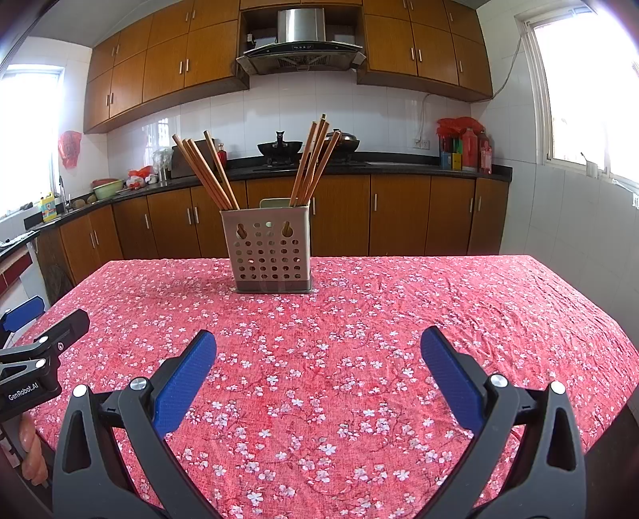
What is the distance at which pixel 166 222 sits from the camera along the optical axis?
4.792ft

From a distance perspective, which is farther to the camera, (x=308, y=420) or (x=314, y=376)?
(x=314, y=376)

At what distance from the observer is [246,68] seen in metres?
1.391

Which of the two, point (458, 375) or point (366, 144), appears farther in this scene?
point (366, 144)

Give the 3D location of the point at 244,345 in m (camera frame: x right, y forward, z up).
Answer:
(-0.093, 0.285, -0.107)

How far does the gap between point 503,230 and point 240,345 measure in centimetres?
209.7

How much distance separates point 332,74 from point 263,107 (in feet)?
2.083

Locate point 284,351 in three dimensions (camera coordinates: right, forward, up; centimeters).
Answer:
(-4.2, 27.8, -11.0)

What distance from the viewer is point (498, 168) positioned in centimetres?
149.9

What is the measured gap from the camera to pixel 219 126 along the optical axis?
1.734 meters

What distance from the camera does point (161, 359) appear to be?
9.79 inches

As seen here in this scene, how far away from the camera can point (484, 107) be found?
1.504 m

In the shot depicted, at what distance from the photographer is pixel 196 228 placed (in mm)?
1492

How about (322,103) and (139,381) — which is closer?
(139,381)

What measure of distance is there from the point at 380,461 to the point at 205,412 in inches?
6.64

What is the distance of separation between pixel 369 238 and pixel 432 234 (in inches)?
18.35

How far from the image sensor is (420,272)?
45.7cm

